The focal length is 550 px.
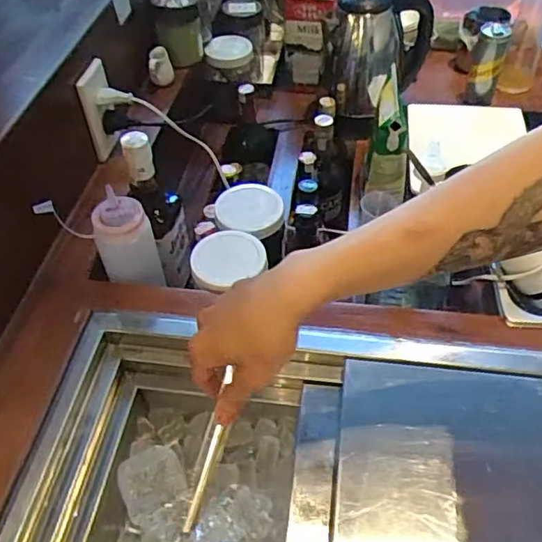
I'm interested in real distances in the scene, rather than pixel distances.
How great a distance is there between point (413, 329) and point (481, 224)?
246 millimetres

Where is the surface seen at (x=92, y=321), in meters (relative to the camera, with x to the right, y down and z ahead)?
(-0.192, 0.054, 0.595)

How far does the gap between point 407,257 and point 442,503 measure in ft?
0.766

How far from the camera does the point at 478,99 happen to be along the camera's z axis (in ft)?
3.578

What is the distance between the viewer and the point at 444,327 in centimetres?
58.6

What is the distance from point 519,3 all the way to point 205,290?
100.4cm

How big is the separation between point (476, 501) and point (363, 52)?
2.623 feet

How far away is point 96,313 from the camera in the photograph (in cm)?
60.0

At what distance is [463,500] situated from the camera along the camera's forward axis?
1.530 feet

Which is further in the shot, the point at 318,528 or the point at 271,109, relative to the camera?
the point at 271,109

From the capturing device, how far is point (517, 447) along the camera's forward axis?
49.3cm

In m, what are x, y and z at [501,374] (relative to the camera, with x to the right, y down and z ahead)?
(0.225, 0.101, 0.540)

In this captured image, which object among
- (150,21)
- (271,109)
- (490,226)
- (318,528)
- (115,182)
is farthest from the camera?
(271,109)

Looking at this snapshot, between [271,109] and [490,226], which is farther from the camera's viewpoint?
[271,109]

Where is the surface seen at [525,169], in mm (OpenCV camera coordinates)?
(159, -63, 346)

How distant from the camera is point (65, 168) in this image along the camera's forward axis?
30.85 inches

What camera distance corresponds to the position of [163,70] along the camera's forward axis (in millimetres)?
871

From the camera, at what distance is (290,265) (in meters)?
0.396

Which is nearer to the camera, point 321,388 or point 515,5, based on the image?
point 321,388

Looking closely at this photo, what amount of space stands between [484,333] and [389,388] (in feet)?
0.421

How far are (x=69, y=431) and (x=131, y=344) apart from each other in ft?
0.355

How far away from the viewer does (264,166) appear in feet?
3.446

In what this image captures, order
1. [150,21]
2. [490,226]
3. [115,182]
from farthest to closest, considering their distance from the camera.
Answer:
1. [150,21]
2. [115,182]
3. [490,226]
